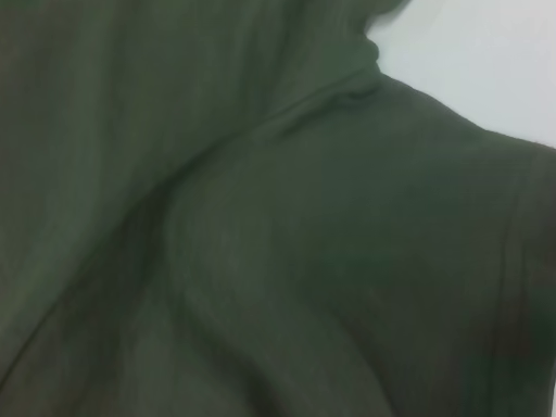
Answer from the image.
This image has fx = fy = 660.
How far is the sleeve seen at x=449, y=243 from me, looking through this camera, in mm? Roughly is fine. Just the number.

220

What's the distance from my viewpoint to the spot at pixel x=263, y=126, in mm? Roughly is fine. Just the number.

223

In this picture, how far from the camera is the spot at pixel x=546, y=73, in mm? Roughly is fine. Just the number.

239

Checking: how far is the spot at pixel x=406, y=38 from my camera right now, in mm? Roughly is fine. Just the number.

237

How much distance lies between the sleeve seen at x=449, y=243 and the spot at pixel x=546, y=73, point to point, in mm? Roughly is fine. Just the number.

74

What's the depth of the spot at pixel x=468, y=350 in this frame, in mm? Roughly is fine. Just the number.

213

Depth reading at the spot at pixel x=102, y=118, in mm? Roughly is fine. Just the number.

219

Range to the spot at pixel x=220, y=175, in mm? Roughly is fine. Just the number.

217

